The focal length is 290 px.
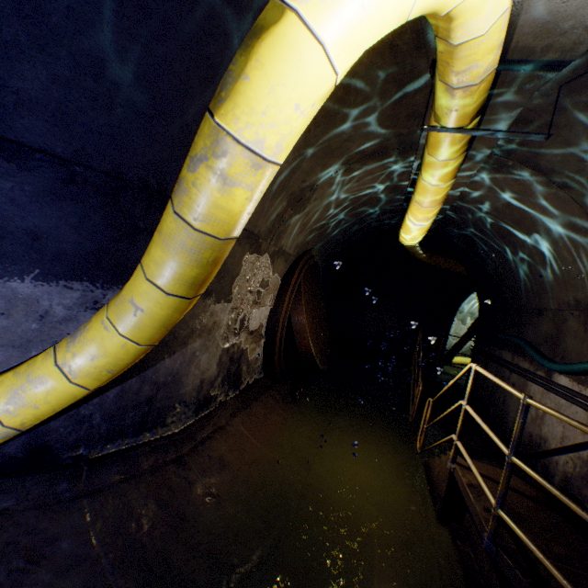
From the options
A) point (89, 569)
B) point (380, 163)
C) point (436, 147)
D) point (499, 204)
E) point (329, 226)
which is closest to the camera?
point (89, 569)

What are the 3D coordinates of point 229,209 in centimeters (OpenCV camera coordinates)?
(-34, -44, 153)

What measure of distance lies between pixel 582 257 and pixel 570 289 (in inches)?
24.0

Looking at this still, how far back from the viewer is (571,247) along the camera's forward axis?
12.7ft

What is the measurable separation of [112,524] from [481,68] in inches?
180

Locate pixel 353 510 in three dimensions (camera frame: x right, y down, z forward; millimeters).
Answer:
(774, 2826, 3840)

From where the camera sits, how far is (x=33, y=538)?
2.24 metres

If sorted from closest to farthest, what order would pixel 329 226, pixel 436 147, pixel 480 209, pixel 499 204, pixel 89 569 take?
pixel 89 569
pixel 436 147
pixel 499 204
pixel 480 209
pixel 329 226

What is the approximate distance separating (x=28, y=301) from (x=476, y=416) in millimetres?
4400

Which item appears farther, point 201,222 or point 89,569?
point 89,569

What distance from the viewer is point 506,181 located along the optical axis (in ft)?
13.2

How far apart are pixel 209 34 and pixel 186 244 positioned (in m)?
1.61

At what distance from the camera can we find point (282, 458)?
14.2ft

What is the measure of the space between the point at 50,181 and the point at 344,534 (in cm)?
452

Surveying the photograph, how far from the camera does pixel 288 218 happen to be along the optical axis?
14.7 ft

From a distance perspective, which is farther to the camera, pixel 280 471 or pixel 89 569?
pixel 280 471

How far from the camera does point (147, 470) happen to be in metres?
3.04

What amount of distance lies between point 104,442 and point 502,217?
6267 mm

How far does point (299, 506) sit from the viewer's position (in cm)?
369

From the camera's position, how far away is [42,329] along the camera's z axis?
2.34 meters

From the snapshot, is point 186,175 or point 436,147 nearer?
point 186,175

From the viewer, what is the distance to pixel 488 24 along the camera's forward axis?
5.50 ft

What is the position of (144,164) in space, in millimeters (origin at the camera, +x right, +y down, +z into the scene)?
(-1233, -1066, 2428)
